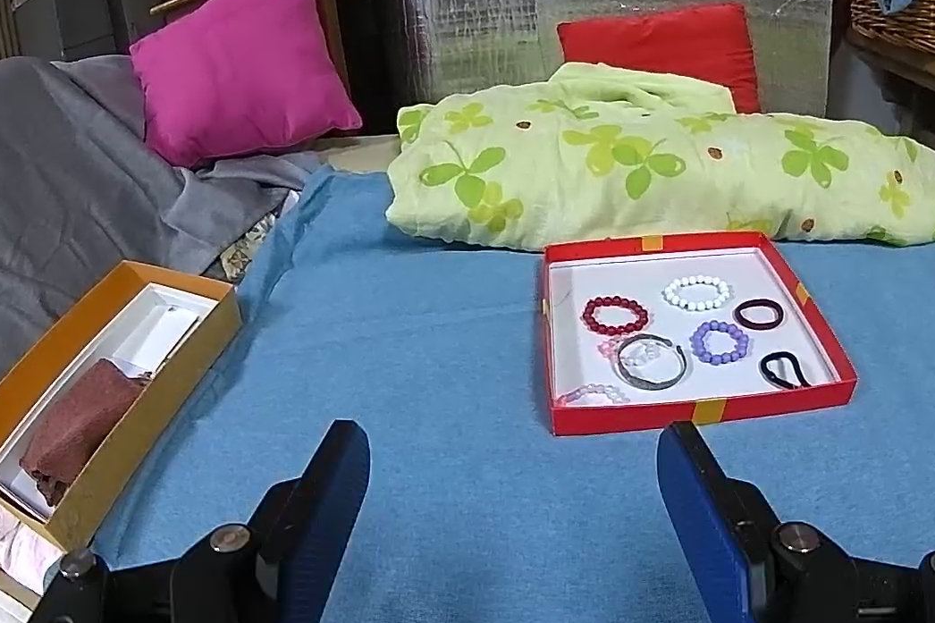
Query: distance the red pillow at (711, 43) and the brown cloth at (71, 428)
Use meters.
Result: 1.230 m
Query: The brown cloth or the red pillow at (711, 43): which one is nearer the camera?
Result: The brown cloth
